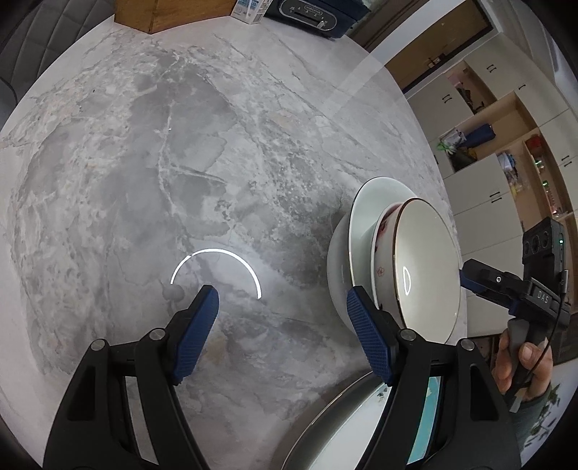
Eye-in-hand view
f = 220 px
Query: How much farther away does the surface at (384, 136) sit than the surface at (363, 384)? Round it. Reply in plain English.
Result: About 20 centimetres further away.
Query: How much farther away does the surface at (372, 373) sit than the surface at (209, 364)? Round it. Reply in plain English.
Result: About 3 centimetres further away.
Query: How much farther away does the surface at (452, 271) sit than the surface at (122, 326)? Round it. Reply in plain English.
Result: About 5 centimetres further away.
